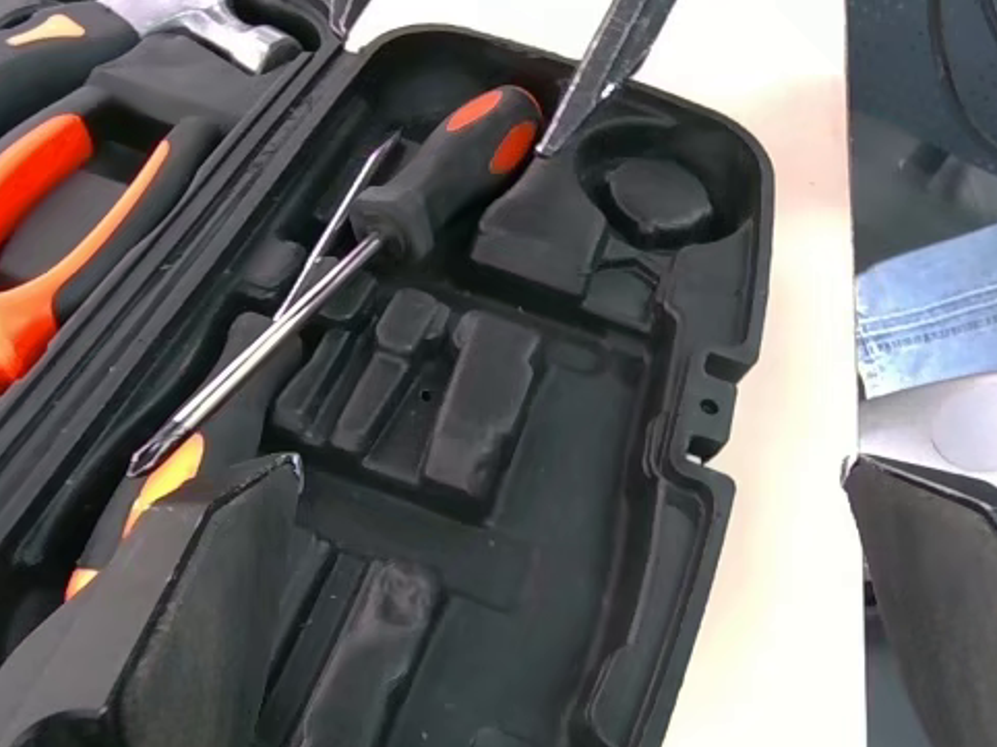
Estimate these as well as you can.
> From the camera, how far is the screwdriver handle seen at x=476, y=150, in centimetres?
23.8
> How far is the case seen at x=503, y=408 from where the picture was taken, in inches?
7.6
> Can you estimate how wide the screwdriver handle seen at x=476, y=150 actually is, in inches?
0.9
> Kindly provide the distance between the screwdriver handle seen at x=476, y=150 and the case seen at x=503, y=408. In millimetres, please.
89
